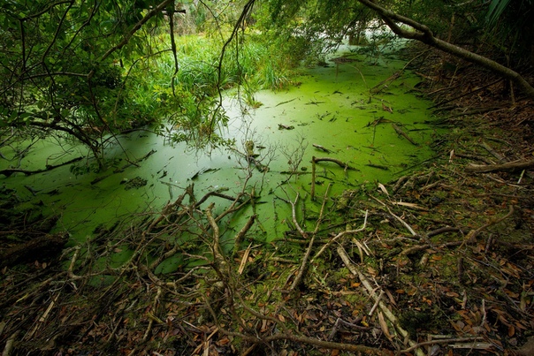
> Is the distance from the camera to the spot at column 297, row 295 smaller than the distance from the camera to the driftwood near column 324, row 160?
yes
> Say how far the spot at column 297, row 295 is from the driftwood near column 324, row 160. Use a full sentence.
The spot at column 297, row 295 and the driftwood near column 324, row 160 sit about 6.6 ft from each other.
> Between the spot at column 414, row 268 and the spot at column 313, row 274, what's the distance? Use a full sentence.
The distance of the spot at column 414, row 268 from the spot at column 313, row 274 is about 3.1 ft.
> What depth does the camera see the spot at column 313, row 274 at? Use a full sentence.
The picture puts the spot at column 313, row 274 at a depth of 9.1 ft.
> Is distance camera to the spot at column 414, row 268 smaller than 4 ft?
no
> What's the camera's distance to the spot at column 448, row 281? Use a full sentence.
The camera sees the spot at column 448, row 281 at a depth of 8.1 ft.
